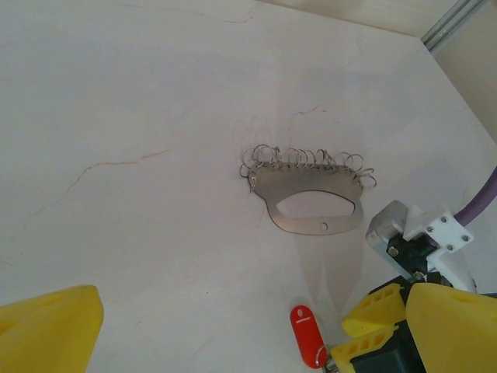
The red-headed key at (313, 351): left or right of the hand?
Right, no doubt.
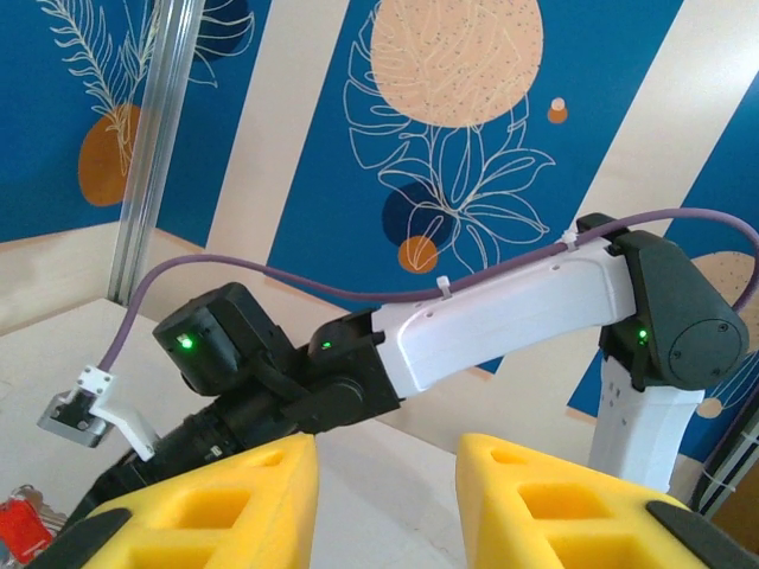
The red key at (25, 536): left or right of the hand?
Left, no doubt.
